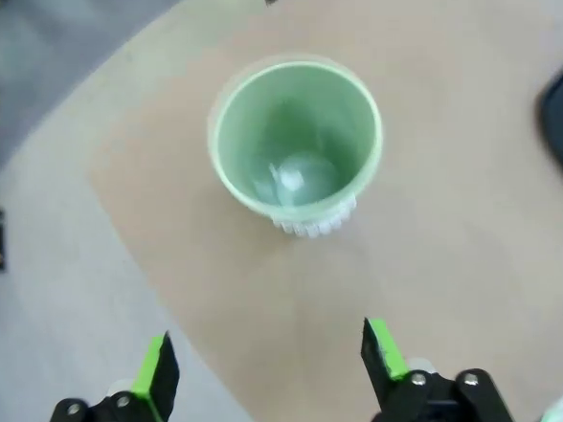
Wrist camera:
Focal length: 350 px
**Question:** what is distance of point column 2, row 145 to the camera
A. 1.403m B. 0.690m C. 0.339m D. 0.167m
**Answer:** A

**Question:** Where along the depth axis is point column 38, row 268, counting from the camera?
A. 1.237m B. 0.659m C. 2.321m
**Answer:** A

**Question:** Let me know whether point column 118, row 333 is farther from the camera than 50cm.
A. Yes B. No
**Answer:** A

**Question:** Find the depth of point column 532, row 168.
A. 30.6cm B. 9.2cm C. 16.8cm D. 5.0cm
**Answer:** A

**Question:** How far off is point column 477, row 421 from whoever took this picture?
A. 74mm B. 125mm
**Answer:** A

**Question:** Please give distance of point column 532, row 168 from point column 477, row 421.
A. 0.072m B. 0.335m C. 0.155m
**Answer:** B

